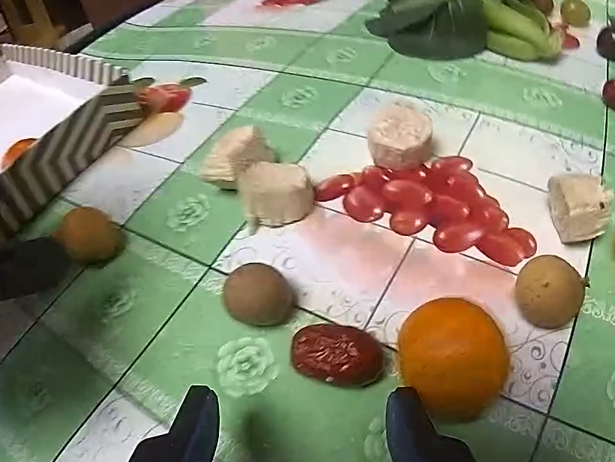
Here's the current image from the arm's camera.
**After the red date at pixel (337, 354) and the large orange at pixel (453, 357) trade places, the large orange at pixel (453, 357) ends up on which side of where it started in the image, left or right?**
Left.

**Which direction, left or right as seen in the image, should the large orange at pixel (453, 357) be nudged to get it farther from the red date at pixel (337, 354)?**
Right.

